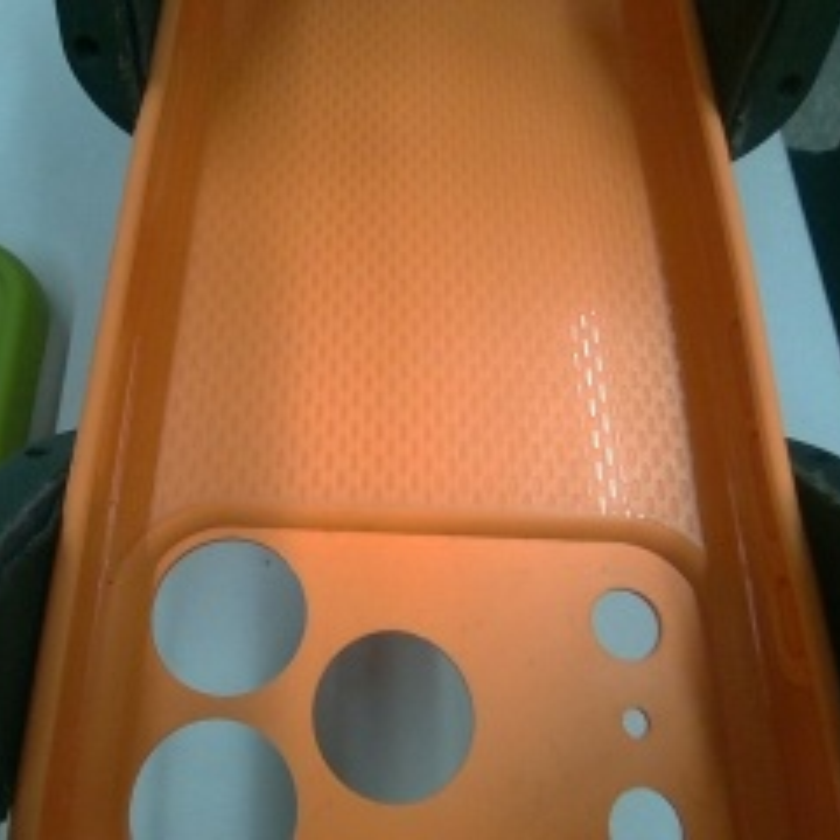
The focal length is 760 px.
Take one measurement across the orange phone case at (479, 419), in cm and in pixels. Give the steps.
True span ≈ 7.0 cm
Opposite edges: (85, 419), (775, 419)
Apparent span = 775 − 85 = 690 px
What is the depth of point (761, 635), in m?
0.075
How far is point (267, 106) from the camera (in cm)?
10.2
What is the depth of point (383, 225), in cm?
9.5
